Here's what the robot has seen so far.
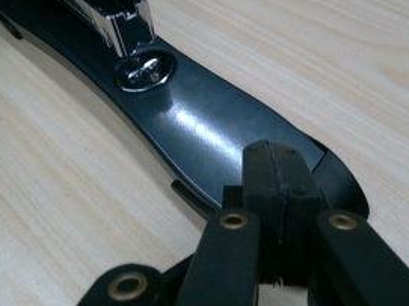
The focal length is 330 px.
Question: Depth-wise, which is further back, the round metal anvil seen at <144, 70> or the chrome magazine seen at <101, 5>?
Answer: round metal anvil

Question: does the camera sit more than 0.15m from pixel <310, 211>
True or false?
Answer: false

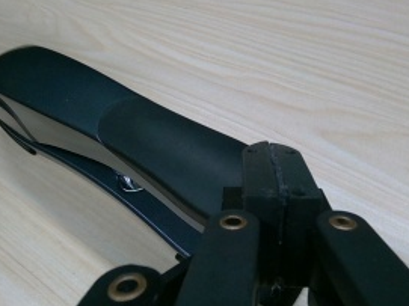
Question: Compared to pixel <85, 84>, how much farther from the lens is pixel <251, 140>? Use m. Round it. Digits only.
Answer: 0.04

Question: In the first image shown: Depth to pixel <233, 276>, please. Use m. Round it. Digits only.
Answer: 0.06

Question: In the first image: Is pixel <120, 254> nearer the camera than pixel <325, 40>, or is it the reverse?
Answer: pixel <120, 254>

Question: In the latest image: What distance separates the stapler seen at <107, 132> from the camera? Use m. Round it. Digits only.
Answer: 0.16

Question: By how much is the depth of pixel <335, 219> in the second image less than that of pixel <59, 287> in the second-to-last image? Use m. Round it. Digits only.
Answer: 0.04

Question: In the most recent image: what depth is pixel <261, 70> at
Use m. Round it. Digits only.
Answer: 0.25

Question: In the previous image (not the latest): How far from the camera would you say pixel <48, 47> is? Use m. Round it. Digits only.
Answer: 0.17

